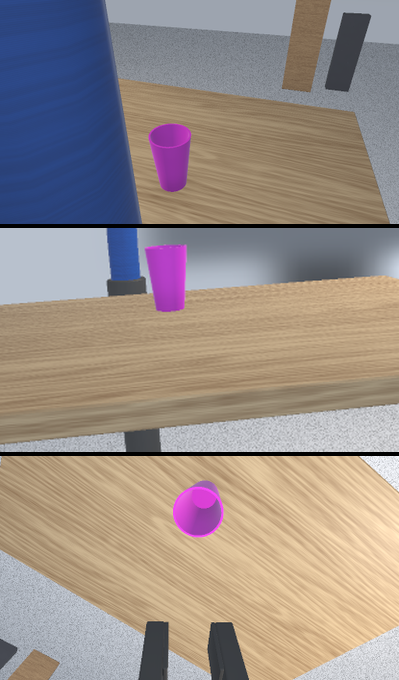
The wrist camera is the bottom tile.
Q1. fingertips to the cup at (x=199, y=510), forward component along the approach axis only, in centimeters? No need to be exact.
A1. That'd be 32 centimeters.

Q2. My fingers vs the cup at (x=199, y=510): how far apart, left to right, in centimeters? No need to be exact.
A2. Approximately 4 centimeters to the right.

